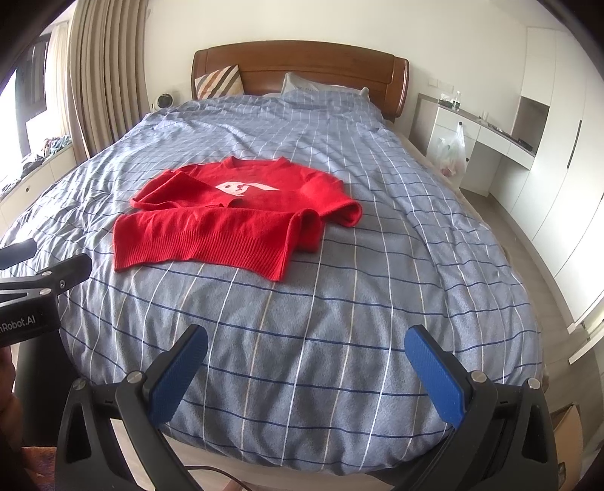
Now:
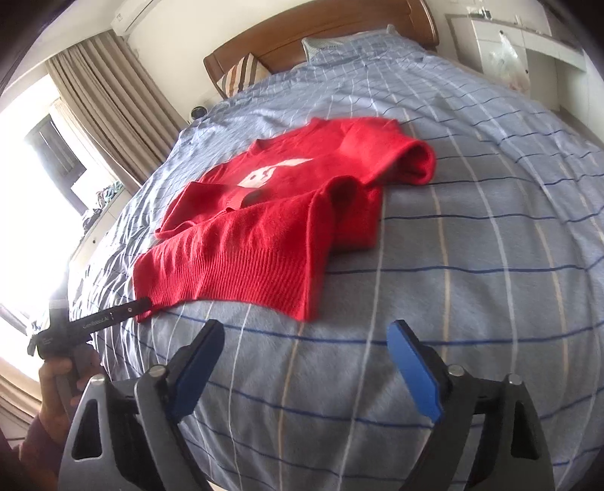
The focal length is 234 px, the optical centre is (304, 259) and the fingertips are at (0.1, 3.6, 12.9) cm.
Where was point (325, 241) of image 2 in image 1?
[294, 243]
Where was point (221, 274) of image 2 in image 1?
[214, 247]
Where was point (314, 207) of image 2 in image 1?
[293, 222]
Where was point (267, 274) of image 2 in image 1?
[252, 253]
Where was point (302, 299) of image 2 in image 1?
[277, 270]
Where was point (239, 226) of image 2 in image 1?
[234, 218]
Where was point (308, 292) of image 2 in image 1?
[283, 267]
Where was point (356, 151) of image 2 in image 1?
[313, 195]
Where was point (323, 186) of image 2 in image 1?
[299, 211]
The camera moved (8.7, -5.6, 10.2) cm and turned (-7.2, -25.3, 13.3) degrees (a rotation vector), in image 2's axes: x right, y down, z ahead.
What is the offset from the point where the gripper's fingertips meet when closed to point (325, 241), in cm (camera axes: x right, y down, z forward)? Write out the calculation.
In image 1: (294, 243)
Lens distortion: small
With the camera's turn undone = (294, 243) rotated by (7.2, 25.3, -13.3) degrees = (395, 200)
Disparity in x = 395 - 325 = 70 px
Pixels from centre = 395 - 304 = 91 px
Depth = (focal length · move right - pixels from centre · move ahead) / disparity = (234 · 8.7 - 91 · 10.2) / 70 = (2035.8 - 928.2) / 70 = 1107.6 / 70 = 15.8 cm
Right of the camera = (x - centre x) · depth / focal length = (325 - 304) · 15.8 / 234 = 1.4 cm
Down from the camera = (y - centre y) · depth / focal length = (241 - 259) · 15.8 / 234 = -1.2 cm
Offset = (right, down, depth) - fingertips = (1.4, -1.2, 15.8) - (0.1, 3.6, 12.9) = (1.3, -4.8, 2.9) cm
Would closing now pinch that exact spot? no
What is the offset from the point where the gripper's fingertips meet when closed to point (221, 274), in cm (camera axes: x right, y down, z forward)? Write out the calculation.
In image 1: (214, 247)
Lens distortion: small
With the camera's turn undone = (214, 247) rotated by (7.2, 25.3, -13.3) degrees = (317, 227)
Disparity in x = 317 - 221 = 96 px
Pixels from centre = 317 - 304 = 13 px
Depth = (focal length · move right - pixels from centre · move ahead) / disparity = (234 · 8.7 - 13 · 10.2) / 96 = (2035.8 - 132.6) / 96 = 1903.2 / 96 = 19.8 cm
Right of the camera ≈ -7.5 cm
Down from the camera ≈ 1.3 cm
Offset = (right, down, depth) - fingertips = (-7.5, 1.3, 19.8) - (0.1, 3.6, 12.9) = (-7.6, -2.3, 6.9) cm
Would closing now pinch that exact spot? no
